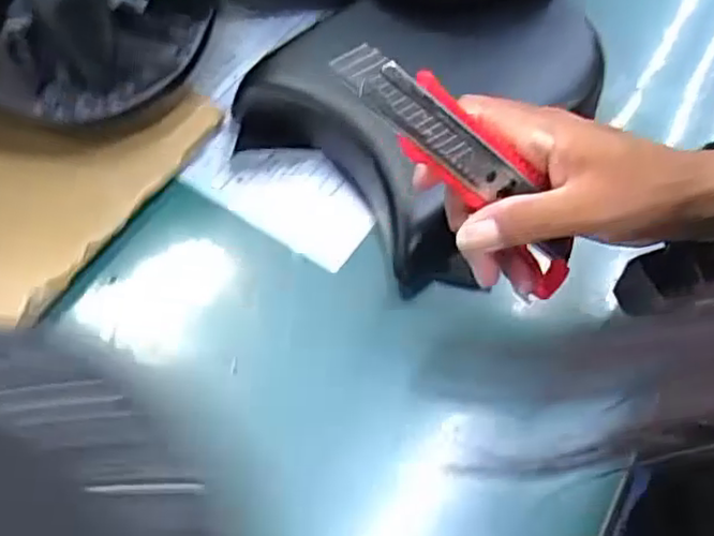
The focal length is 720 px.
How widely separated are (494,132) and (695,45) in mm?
606

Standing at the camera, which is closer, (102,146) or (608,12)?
(102,146)

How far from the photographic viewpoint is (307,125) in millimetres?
458

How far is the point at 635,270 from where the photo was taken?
1.262 ft

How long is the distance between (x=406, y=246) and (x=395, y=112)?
0.467 ft

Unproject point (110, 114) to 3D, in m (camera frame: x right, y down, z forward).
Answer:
(-0.147, -0.092, 0.431)

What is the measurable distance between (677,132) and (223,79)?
52.4 cm

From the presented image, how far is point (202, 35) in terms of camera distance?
1.487 ft

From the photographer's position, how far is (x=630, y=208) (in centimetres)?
31.2

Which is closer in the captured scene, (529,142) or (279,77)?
(529,142)

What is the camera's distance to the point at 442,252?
1.397 feet

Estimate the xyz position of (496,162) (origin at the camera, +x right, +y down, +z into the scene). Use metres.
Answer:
(0.061, -0.046, 0.317)

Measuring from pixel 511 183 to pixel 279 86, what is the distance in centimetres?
19.4

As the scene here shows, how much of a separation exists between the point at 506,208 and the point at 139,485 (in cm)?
18.8

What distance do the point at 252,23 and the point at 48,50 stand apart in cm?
17.7

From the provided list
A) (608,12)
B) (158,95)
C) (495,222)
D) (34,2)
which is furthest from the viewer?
(608,12)

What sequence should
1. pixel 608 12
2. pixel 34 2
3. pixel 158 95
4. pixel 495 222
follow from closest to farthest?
pixel 495 222
pixel 34 2
pixel 158 95
pixel 608 12

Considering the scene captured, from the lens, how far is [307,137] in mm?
462

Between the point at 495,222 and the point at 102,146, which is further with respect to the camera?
the point at 102,146

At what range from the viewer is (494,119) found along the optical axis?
317mm

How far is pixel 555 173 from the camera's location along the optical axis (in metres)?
0.321

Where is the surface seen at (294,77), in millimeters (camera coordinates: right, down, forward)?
(-40, -122, 464)

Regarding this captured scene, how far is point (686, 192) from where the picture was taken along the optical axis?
1.052 ft
